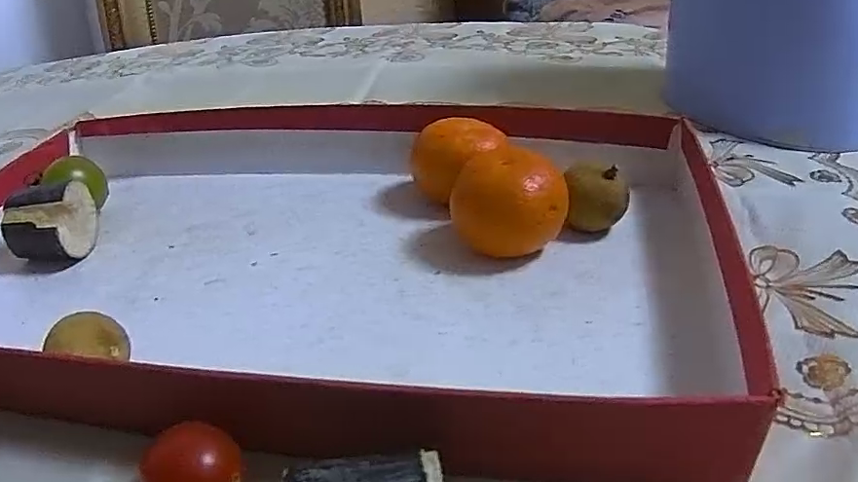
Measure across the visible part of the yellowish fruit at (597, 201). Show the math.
Physical span ≈ 2.7 cm
Endpoints: (595, 163), (599, 232)
Apparent span = √((599 - 595)² + (232 - 163)²) = 69 px
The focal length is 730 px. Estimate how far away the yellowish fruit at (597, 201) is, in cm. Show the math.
Depth = focal length × physical span / apparent span = 730 × 2.7 / 69 = 28.6 cm
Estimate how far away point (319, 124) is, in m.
0.341
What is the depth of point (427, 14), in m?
1.236
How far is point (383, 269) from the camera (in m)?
0.272
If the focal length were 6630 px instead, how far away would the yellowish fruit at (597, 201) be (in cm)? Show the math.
Depth = focal length × physical span / apparent span = 6630 × 2.7 / 69 = 259.4 cm
